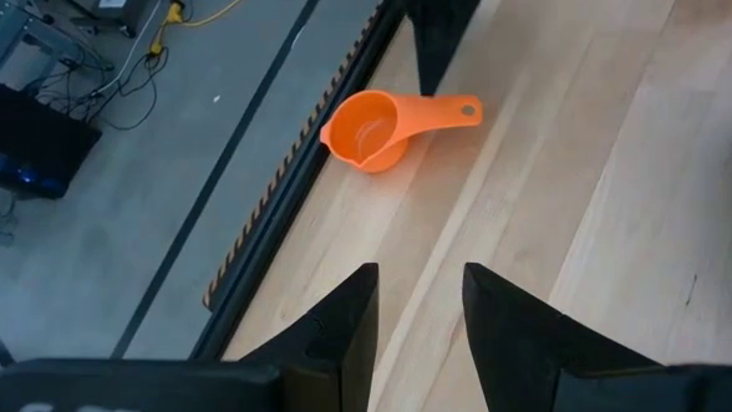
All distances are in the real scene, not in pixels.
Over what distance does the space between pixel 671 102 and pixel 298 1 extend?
206.3 cm

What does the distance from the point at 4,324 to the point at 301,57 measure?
6.746 feet

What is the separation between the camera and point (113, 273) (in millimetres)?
1897

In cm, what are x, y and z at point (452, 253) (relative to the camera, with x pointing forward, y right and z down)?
(32.1, 7.0, 3.8)

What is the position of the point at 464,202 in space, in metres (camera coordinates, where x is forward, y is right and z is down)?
(0.331, 0.082, -0.003)

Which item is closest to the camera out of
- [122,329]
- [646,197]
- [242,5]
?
[646,197]

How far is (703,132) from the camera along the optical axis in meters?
0.27

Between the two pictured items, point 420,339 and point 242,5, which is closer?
point 420,339

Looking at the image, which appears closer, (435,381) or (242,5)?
(435,381)

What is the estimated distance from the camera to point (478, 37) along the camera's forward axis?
0.38 meters

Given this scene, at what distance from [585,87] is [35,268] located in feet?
8.99

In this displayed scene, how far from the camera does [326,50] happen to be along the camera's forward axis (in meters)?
1.80

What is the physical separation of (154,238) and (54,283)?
0.70m

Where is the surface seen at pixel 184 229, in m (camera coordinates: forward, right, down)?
(1.790, -0.791, 0.104)

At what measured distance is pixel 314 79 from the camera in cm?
177.1

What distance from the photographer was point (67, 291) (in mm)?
2002

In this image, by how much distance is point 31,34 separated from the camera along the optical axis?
243.4 cm

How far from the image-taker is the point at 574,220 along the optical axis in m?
0.29

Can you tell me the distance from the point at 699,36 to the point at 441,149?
21.1 centimetres

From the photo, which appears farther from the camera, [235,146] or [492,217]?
[235,146]

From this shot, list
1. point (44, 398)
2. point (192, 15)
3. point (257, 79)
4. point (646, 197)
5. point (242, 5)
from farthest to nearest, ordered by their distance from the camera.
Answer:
1. point (192, 15)
2. point (242, 5)
3. point (257, 79)
4. point (646, 197)
5. point (44, 398)

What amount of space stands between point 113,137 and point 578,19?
2.57m

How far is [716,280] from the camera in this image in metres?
0.24
